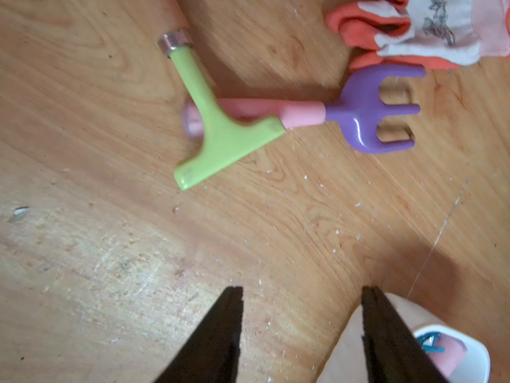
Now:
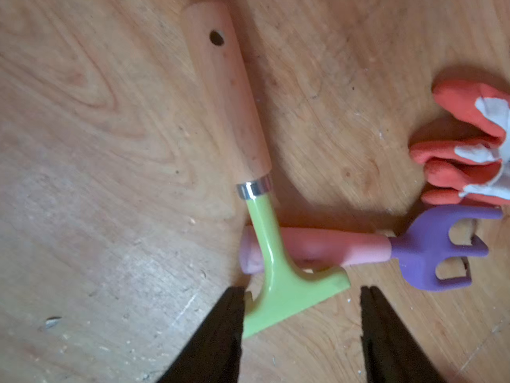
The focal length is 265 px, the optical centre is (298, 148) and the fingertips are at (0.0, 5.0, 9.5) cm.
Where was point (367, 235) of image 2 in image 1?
[301, 101]
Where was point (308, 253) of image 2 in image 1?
[244, 111]
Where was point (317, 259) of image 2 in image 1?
[253, 116]
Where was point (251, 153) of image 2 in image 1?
[163, 5]
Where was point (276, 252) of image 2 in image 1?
[207, 99]
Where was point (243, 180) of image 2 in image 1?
[161, 33]
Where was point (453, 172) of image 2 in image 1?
[363, 27]
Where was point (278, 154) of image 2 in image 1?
[201, 33]
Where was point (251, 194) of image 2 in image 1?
[170, 45]
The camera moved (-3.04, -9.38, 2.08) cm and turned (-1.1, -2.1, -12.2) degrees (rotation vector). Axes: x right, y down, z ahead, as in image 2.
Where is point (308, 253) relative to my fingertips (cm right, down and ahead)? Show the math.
Same point in image 1: (244, 111)
Lens distortion: small
Without the rotation = (244, 111) rotated by (1.1, 2.1, 12.2) degrees = (263, 97)
Disparity in y = 97 - 253 = -156 px
Pixels from centre = 97 - 148 = -51 px
Depth = (focal length * move down - pixels from centre * move ahead) / disparity = (265 * (-9.38) - (-51) * 2.08) / (-156) = (-2485.7 - (-106.08)) / (-156) = -2379.62 / (-156) = 15.3 cm
Right of the camera ~ 0.6 cm
Down from the camera ~ 5.7 cm
Offset = (right, down, depth) - fingertips = (0.6, 5.7, 15.3) - (0.0, 5.0, 9.5) = (0.6, 0.7, 5.8) cm
Between the fingers? no
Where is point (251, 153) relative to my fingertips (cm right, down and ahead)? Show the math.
Same point in image 1: (163, 5)
Lens distortion: small
Without the rotation = (163, 5) rotated by (1.1, 2.1, 12.2) degrees = (207, -24)
Disparity in y = -24 - 153 = -177 px
Pixels from centre = -24 - 148 = -172 px
Depth = (focal length * move down - pixels from centre * move ahead) / disparity = (265 * (-9.38) - (-172) * 2.08) / (-177) = (-2485.7 - (-357.76)) / (-177) = -2127.94 / (-177) = 12.0 cm
Right of the camera = (x - centre x) * depth / focal length = (251 - 298) * 12.0 / 265 = -2.1 cm
Down from the camera = (y - centre y) * depth / focal length = (153 - 148) * 12.0 / 265 = 0.2 cm
Offset = (right, down, depth) - fingertips = (-2.1, 0.2, 12.0) - (0.0, 5.0, 9.5) = (-2.1, -4.8, 2.5) cm
Between the fingers? no
